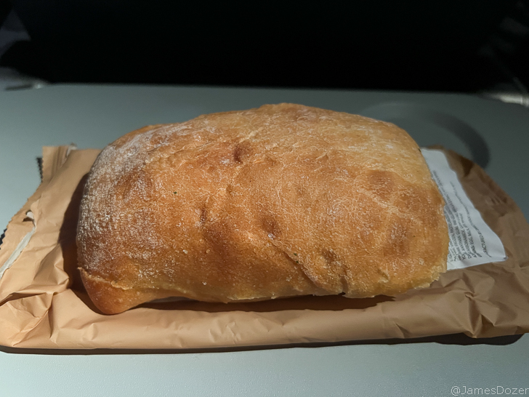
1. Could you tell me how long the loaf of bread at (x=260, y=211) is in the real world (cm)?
It's 15.7 cm long.
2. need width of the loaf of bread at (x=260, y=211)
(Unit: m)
Best guess: 0.082 m.
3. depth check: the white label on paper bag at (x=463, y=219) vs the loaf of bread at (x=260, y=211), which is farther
The white label on paper bag, I'd say.
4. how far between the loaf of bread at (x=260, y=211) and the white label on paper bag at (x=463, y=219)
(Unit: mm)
My estimate is 116 mm.
